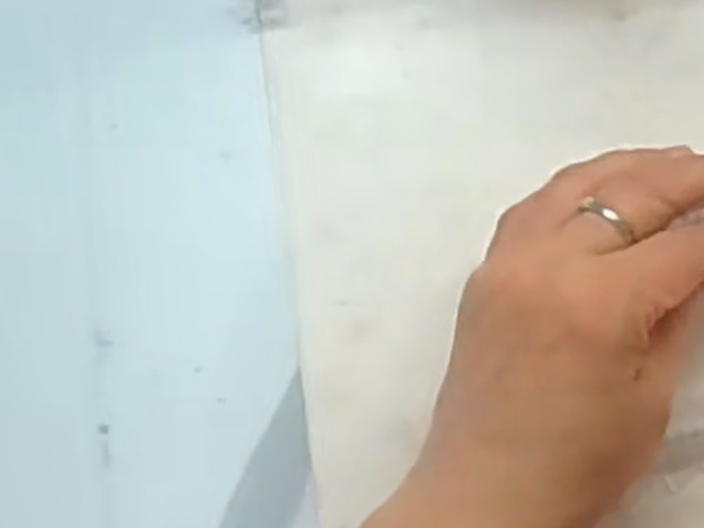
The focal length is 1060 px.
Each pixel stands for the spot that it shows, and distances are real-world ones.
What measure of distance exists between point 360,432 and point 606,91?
15.3cm

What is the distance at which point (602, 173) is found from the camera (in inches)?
13.16

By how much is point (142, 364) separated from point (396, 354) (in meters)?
0.10

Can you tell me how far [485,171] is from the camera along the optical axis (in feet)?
1.29

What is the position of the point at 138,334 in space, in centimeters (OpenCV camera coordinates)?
(-7.6, 2.8, 42.2)

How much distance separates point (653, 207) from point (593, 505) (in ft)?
0.30

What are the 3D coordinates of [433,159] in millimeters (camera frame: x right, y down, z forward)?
(32, -38, 399)

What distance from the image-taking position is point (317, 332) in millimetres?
397

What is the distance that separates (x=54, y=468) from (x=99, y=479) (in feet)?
0.06

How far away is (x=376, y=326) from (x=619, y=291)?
0.12 m

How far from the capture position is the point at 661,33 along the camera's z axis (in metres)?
0.38

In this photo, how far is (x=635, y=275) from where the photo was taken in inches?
11.74

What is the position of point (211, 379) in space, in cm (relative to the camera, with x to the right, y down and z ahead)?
(-4.9, 4.4, 40.9)

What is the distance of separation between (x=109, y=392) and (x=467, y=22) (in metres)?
0.19

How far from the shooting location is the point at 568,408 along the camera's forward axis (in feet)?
0.95

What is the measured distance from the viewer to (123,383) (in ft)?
1.37

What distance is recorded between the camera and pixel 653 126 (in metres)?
0.38

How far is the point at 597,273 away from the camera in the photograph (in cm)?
29.7
